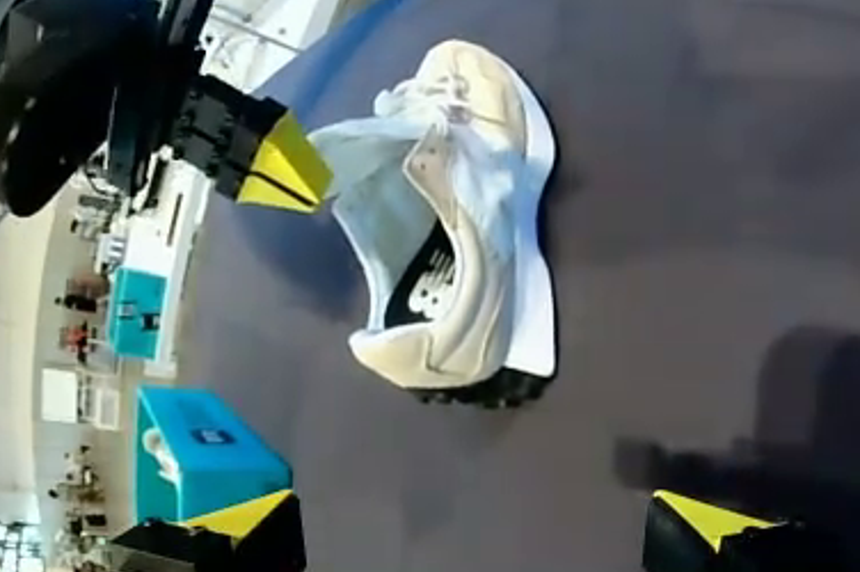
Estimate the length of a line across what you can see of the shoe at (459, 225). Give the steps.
Actual size ≈ 12.7 cm
Opposite edges: (353, 246), (539, 211)
Apparent size = sqrt((539 - 353)^2 + (246 - 211)^2) = 189 px
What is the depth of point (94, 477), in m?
5.741
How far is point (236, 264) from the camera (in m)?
0.748
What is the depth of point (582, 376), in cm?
29.5
